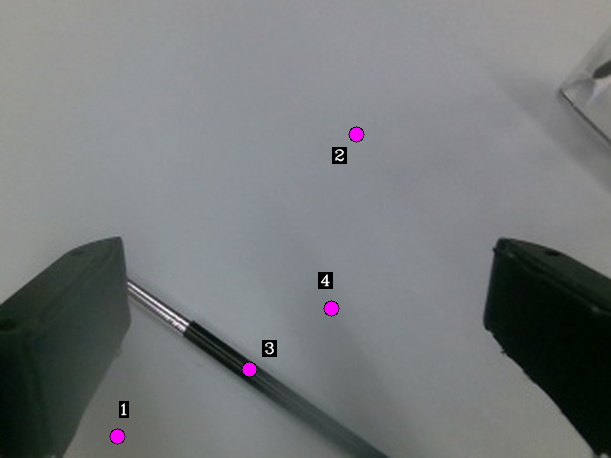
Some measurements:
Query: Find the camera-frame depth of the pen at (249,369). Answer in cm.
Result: 15.9
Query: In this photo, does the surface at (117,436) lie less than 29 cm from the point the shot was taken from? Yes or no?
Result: yes
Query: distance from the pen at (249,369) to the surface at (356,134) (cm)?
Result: 12.6
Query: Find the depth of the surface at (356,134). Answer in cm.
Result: 21.4
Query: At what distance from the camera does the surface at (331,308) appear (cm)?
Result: 17.5
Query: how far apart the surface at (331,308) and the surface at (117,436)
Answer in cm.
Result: 9.6
